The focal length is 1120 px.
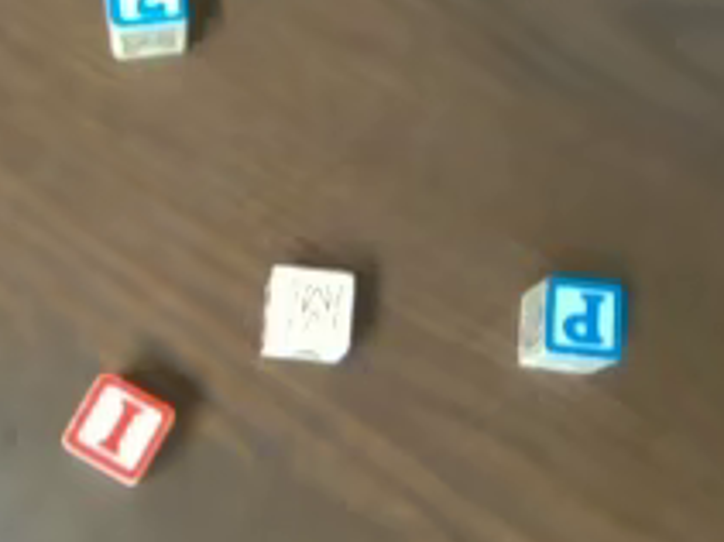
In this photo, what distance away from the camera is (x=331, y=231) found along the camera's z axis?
0.449 meters

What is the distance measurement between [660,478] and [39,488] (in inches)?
9.42

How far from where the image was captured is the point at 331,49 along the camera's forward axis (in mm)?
468

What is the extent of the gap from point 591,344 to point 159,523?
17.4cm

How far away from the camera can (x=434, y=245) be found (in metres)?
0.455

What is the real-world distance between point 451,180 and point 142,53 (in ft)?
0.446

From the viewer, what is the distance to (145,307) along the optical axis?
0.428 m

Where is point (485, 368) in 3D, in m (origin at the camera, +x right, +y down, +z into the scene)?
(0.047, 0.039, 0.446)

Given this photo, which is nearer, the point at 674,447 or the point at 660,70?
the point at 674,447

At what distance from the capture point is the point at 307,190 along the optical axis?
1.480ft

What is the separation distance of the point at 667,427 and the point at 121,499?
0.215 meters

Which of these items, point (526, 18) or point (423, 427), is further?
point (526, 18)

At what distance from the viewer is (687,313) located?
0.467 meters

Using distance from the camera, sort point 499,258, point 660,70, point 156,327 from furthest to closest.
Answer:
point 660,70 → point 499,258 → point 156,327

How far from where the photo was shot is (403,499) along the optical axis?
428 millimetres

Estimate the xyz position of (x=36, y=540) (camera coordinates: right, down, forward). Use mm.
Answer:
(-121, 100, 399)

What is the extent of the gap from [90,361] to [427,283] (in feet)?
0.447

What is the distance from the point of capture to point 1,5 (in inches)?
17.60

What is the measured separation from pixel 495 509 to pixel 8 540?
0.184 metres

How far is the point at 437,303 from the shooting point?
44.9 centimetres

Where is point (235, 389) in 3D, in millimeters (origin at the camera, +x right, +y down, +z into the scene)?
(-50, 46, 426)

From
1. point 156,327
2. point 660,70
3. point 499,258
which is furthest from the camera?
point 660,70
